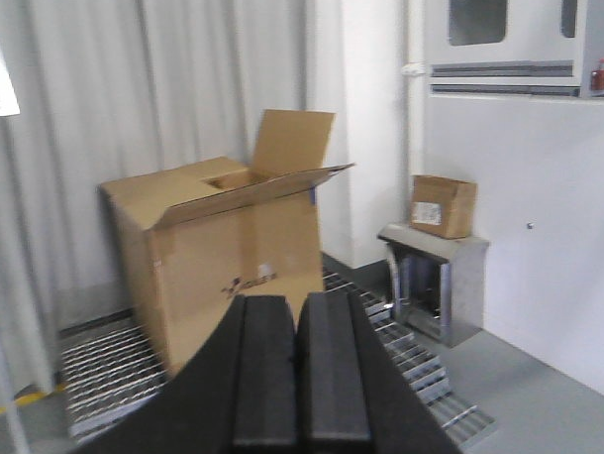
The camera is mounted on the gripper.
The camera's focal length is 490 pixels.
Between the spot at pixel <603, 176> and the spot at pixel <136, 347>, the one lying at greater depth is the spot at pixel <136, 347>.
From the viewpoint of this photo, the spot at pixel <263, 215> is 1.3 m away.
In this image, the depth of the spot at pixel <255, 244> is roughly 1.4 m.
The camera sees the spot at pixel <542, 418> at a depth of 1.4 m.
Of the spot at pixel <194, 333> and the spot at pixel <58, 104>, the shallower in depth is the spot at pixel <194, 333>.
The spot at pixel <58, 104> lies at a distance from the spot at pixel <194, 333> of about 0.9 m.
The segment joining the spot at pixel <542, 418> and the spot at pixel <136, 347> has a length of 1.2 m.
